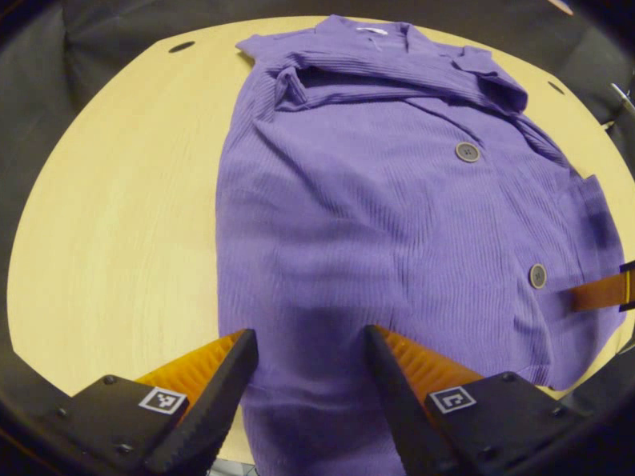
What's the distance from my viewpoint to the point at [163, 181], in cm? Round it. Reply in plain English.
The estimated depth of the point at [163, 181] from the camera is 18 cm.
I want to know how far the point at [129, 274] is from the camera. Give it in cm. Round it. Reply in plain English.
The depth of the point at [129, 274] is 15 cm.
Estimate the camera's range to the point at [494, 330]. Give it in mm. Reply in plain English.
From the lens, the point at [494, 330] is about 129 mm away.
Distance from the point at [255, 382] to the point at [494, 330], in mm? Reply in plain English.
Measured in 3D, the distance from the point at [494, 330] to the point at [255, 382] is 156 mm.
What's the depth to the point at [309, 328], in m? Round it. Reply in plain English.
Relative to the camera, the point at [309, 328] sits at a depth of 0.14 m.
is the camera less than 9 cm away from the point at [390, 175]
no
